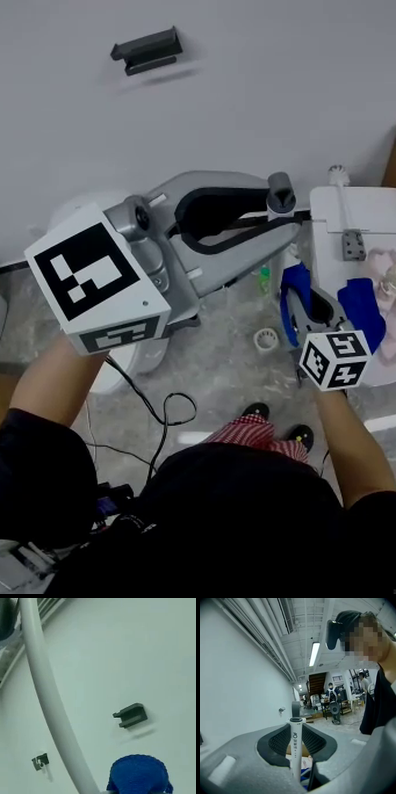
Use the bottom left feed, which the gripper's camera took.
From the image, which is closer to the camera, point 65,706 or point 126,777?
point 126,777

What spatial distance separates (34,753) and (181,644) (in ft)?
6.05

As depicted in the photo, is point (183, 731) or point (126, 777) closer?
point (126, 777)

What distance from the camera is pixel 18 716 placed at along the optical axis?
1.94 meters

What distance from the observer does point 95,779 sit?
0.96 m

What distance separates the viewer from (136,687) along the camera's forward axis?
0.85 meters

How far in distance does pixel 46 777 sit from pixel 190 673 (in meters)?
1.69

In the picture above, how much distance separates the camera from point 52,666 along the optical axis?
1.48 m

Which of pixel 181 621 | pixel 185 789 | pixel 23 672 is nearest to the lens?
pixel 185 789

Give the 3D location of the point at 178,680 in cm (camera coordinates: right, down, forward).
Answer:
(44.3, -10.7, 69.2)

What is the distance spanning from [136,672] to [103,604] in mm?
754

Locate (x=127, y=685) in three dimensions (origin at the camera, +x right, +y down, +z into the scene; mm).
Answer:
(189, -72, 894)

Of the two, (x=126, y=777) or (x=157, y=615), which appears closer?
(x=126, y=777)

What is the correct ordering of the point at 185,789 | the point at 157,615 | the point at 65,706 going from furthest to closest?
the point at 65,706
the point at 157,615
the point at 185,789

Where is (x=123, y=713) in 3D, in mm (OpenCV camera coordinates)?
(147, 101, 782)

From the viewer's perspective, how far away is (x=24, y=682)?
6.214 feet

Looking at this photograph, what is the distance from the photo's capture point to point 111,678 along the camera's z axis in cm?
98.5

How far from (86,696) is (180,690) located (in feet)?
2.27

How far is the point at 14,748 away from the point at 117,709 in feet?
6.37

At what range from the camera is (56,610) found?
1646mm

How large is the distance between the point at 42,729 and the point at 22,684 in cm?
82.8

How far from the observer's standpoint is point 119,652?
3.204 ft

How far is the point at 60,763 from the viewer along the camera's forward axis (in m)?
1.25
